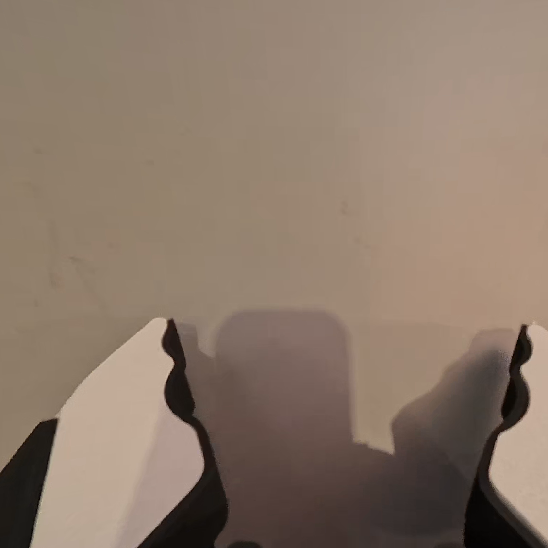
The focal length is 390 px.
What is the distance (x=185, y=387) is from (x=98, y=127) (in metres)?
0.13

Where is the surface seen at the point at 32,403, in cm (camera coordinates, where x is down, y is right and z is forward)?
(4.7, -8.2, 15.0)

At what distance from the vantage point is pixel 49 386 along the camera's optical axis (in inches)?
5.98

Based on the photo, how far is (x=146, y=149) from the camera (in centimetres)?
18.6

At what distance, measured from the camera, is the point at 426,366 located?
0.13 metres

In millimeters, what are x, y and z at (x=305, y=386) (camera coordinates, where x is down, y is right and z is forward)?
(41, 12, 138)

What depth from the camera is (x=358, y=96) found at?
0.18m

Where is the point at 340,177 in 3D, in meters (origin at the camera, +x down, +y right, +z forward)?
(-0.038, 0.030, 0.169)

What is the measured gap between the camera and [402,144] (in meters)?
0.17

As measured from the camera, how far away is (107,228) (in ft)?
0.57

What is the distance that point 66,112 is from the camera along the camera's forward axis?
0.20 metres

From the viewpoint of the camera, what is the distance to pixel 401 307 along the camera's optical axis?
0.14m

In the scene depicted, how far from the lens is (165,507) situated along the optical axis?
6.3 cm
